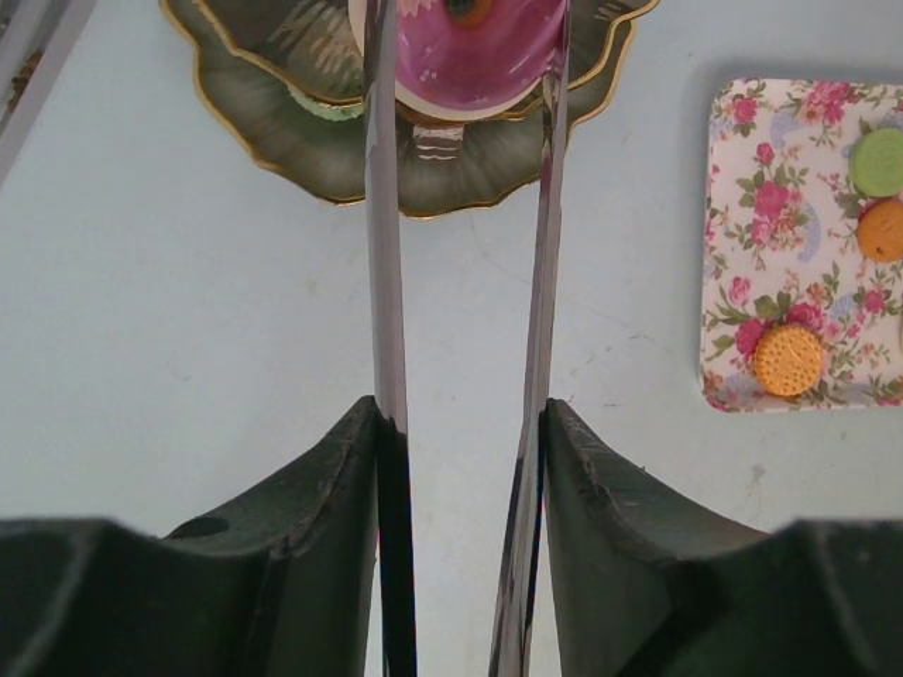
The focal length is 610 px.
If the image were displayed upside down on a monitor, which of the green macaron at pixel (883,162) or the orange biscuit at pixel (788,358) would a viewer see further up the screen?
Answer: the orange biscuit
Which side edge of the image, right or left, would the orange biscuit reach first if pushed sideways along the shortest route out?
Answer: right
